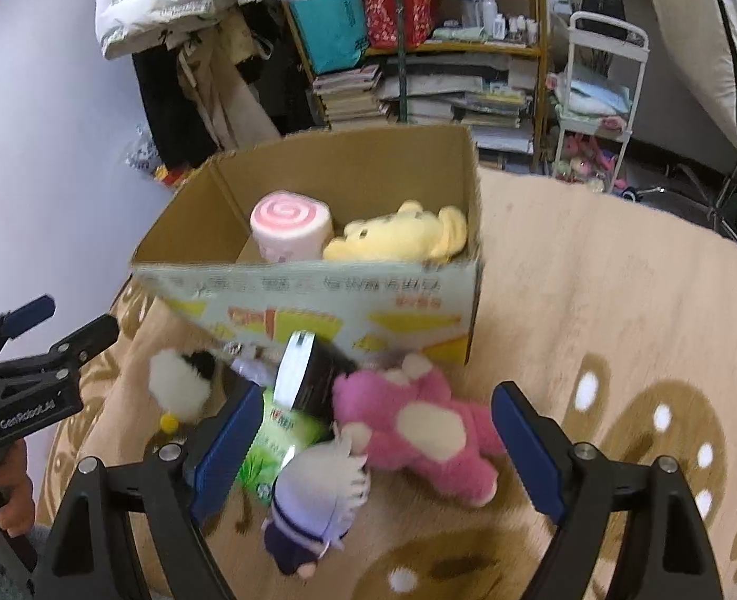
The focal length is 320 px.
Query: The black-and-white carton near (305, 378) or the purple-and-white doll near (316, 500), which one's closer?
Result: The purple-and-white doll.
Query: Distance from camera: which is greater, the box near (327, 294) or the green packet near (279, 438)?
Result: The green packet.
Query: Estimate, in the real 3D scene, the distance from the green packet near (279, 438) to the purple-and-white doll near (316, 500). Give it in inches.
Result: 3 in.
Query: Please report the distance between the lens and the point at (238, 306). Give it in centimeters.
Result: 20 cm.
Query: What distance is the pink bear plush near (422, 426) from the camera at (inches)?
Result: 7 in.
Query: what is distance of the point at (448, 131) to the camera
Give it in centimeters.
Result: 22 cm.
